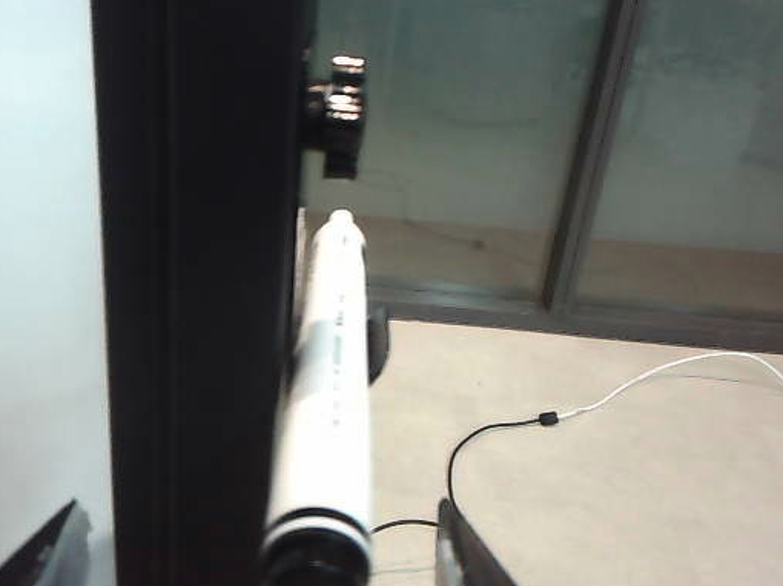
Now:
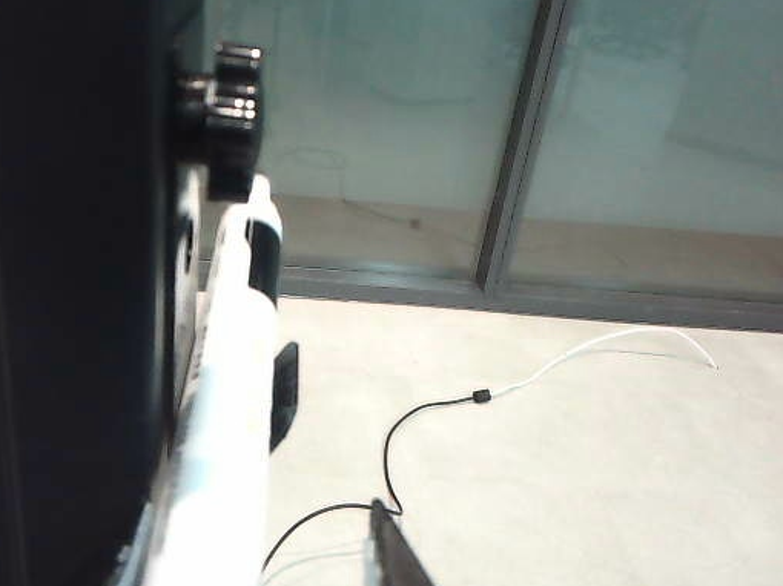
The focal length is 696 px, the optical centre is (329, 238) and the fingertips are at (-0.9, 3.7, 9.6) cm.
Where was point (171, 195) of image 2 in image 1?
[297, 173]
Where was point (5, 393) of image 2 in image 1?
[165, 320]
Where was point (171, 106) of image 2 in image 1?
[300, 103]
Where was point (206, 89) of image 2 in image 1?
[324, 91]
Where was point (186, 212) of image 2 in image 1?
[305, 190]
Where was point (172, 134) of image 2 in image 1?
[300, 124]
